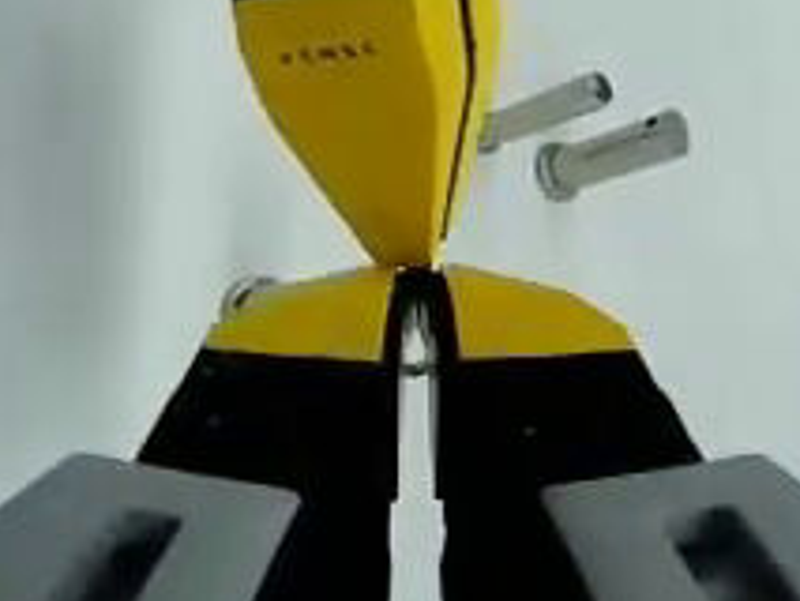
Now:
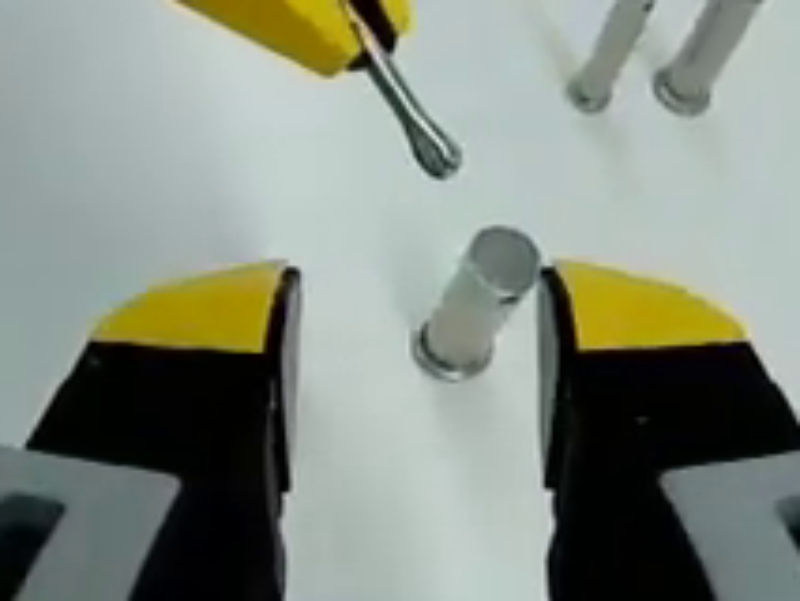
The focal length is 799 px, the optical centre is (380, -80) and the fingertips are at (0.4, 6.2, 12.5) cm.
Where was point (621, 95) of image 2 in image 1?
[507, 149]
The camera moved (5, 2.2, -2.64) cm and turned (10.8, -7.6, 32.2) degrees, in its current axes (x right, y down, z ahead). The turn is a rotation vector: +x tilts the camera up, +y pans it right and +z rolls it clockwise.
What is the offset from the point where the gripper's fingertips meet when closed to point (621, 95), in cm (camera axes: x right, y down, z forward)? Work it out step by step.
In image 1: (507, 149)
Lens distortion: small
Corrected for the turn = (507, 149) rotated by (-10.8, 7.6, -32.2) degrees = (785, 180)
Parallax in x = 785 - 621 = 164 px
Pixels from centre = 785 - 380 = 405 px
Depth = (focal length * move right - pixels from centre * move ahead) / parallax = (799 * 5 - 405 * (-2.64)) / 164 = (3995 - (-1069.2)) / 164 = 5064.2 / 164 = 30.9 cm
Right of the camera ≈ 9.8 cm
Down from the camera ≈ 7.1 cm
Offset = (right, down, depth) - fingertips = (9.8, 7.1, 30.9) - (0.4, 6.2, 12.5) = (9.4, 0.9, 18.4) cm
Between the fingers? no
